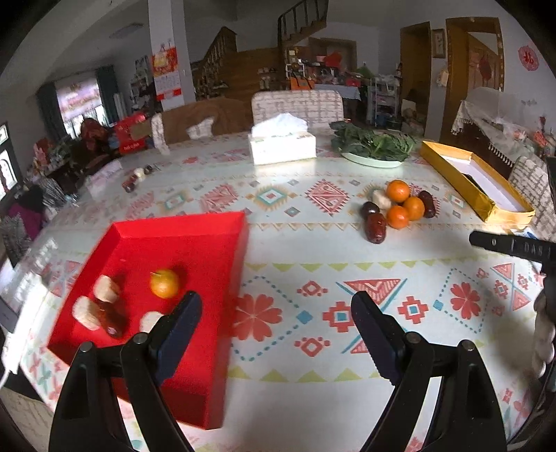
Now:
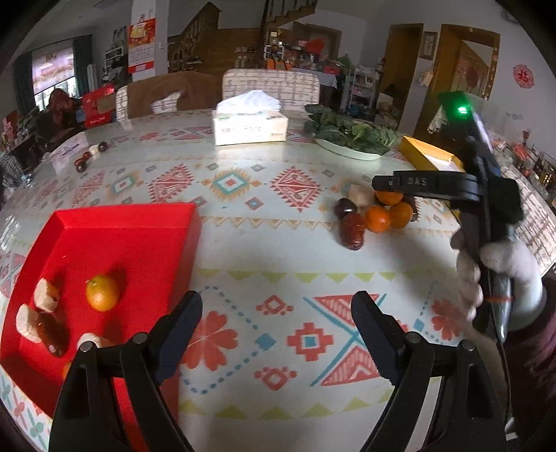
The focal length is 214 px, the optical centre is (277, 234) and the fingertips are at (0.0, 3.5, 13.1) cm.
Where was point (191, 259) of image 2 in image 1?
[242, 256]
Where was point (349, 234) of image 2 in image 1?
[373, 231]
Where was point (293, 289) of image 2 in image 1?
[326, 276]
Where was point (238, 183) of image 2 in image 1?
[278, 196]
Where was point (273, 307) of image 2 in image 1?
[310, 290]
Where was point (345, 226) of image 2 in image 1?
[369, 225]
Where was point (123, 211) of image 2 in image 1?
[179, 221]
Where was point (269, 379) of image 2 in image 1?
[307, 347]
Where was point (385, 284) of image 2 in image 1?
[406, 270]
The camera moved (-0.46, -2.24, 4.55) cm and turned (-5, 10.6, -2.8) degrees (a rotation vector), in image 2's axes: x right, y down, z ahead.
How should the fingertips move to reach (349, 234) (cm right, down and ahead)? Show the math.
Same point in image 1: (373, 231)
Lens distortion: too large to triangulate
Estimated depth ≈ 21.5 cm
Right of the camera ≈ 7.6 cm
Down from the camera ≈ 0.0 cm
Offset = (right, down, depth) − fingertips = (7.6, 0.0, 21.5) − (0.0, 3.5, 13.1) = (7.6, -3.5, 8.4) cm
Between the fingers? no
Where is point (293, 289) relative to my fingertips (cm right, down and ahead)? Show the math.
Same point in image 1: (326, 276)
Lens distortion: small
Corrected for the turn = (326, 276) rotated by (5, -10.6, 2.8) degrees = (284, 257)
Parallax in y = 257 − 289 = -32 px
Pixels from centre = 257 − 234 = 23 px
Depth = (focal length × move down − pixels from centre × move ahead) ÷ parallax = (214 × (-2.24) − 23 × 4.55) ÷ (-32) = (-479.36 − 104.65) ÷ (-32) = -584.01 ÷ (-32) = 18.3 cm
Right of the camera = (x − centre x) × depth ÷ focal length = (293 − 277) × 18.3 ÷ 214 = 1.4 cm
Down from the camera = (y − centre y) × depth ÷ focal length = (289 − 234) × 18.3 ÷ 214 = 4.7 cm
Offset = (right, down, depth) − fingertips = (1.4, 4.7, 18.3) − (0.0, 3.5, 13.1) = (1.4, 1.2, 5.2) cm
Between the fingers? no
